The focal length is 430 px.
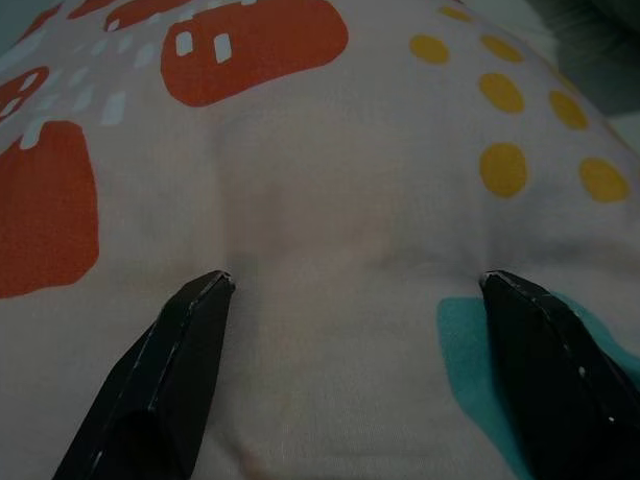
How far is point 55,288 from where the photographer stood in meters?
0.104

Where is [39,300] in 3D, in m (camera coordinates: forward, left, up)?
(0.102, 0.067, -0.014)

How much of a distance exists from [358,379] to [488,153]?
2.75 inches

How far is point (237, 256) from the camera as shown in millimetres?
107

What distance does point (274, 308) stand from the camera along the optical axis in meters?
0.100

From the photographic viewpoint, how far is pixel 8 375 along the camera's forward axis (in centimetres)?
9.3

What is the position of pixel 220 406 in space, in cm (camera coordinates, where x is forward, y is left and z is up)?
(9.2, 2.1, -3.6)

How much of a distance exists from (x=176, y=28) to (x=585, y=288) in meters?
0.164

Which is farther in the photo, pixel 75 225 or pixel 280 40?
pixel 280 40

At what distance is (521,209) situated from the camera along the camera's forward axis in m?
0.113

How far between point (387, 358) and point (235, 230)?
0.160 feet

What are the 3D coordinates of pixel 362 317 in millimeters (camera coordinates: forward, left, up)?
(96, -10, -18)

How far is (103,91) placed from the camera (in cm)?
14.8

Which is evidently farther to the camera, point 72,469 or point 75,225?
point 75,225

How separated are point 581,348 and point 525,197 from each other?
2.02 inches

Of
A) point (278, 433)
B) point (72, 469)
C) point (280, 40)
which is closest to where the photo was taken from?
point (72, 469)

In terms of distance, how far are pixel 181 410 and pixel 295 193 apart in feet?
0.189

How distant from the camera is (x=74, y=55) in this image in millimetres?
195

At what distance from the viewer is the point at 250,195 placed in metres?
0.111

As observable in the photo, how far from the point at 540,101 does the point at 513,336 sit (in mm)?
75

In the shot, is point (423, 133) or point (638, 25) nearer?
point (423, 133)

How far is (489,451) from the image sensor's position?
0.276 feet

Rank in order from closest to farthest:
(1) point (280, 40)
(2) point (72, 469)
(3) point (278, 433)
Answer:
(2) point (72, 469)
(3) point (278, 433)
(1) point (280, 40)
